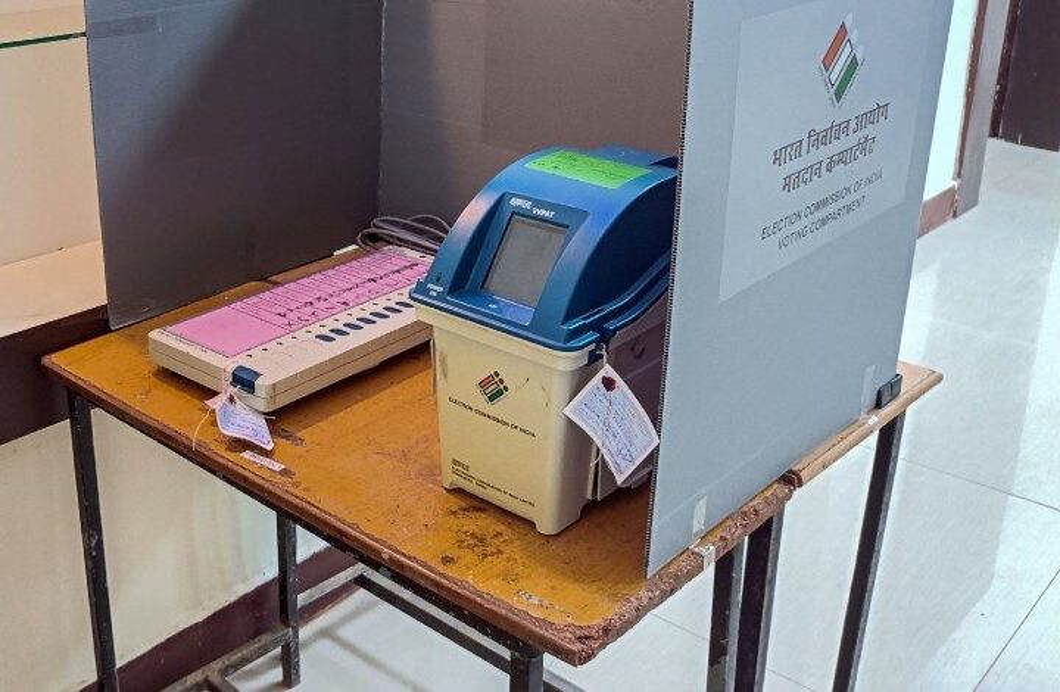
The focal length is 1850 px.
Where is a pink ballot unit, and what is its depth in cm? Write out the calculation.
Location: (302, 330)
Endpoints: (161, 365), (426, 271)
Apparent size = sqrt((426 - 161)^2 + (365 - 271)^2) = 281 px
Physical size: about 32.9 cm
Distance = focal length * physical size / apparent size = 1850 * 32.9 / 281 = 216.6 cm
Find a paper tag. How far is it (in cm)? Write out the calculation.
Location: (614, 423)
Endpoints: (591, 380), (638, 465)
Apparent size = sqrt((638 - 591)^2 + (465 - 380)^2) = 97 px
Physical size: about 9.5 cm
Distance = focal length * physical size / apparent size = 1850 * 9.5 / 97 = 181.2 cm
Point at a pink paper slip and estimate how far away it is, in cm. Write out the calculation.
Location: (299, 304)
Endpoints: (184, 339), (426, 259)
Apparent size = sqrt((426 - 184)^2 + (339 - 259)^2) = 255 px
Physical size: about 31.0 cm
Distance = focal length * physical size / apparent size = 1850 * 31.0 / 255 = 224.9 cm
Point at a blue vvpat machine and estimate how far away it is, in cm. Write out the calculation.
Location: (548, 323)
Endpoints: (498, 502), (595, 149)
Apparent size = sqrt((595 - 498)^2 + (502 - 149)^2) = 366 px
Physical size: about 36.6 cm
Distance = focal length * physical size / apparent size = 1850 * 36.6 / 366 = 185.0 cm
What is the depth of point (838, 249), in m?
1.94
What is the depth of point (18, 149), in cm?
225.8
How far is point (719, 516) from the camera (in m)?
1.89
